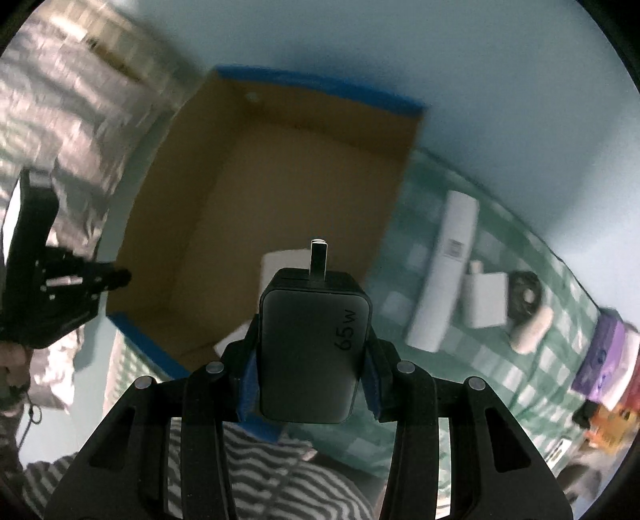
(1) What distance is there between the point at (314, 88) and the point at (332, 299)? Give it in inches. Return JSON.
Solution: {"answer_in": 8.0}
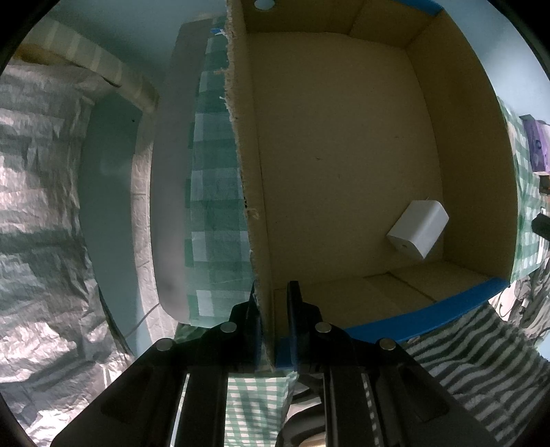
(2) What distance is there between the point at (330, 262) and the point at (429, 289)? Give it in inches. Return JSON.
Solution: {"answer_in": 4.0}
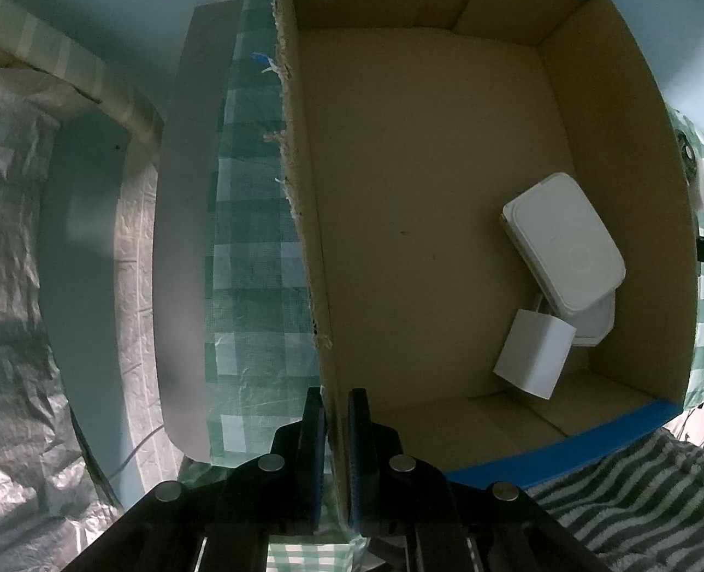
(3) What distance is there between the point at (415, 243) and the point at (438, 265)? Give it in inches. Return JSON.
Solution: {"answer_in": 0.8}
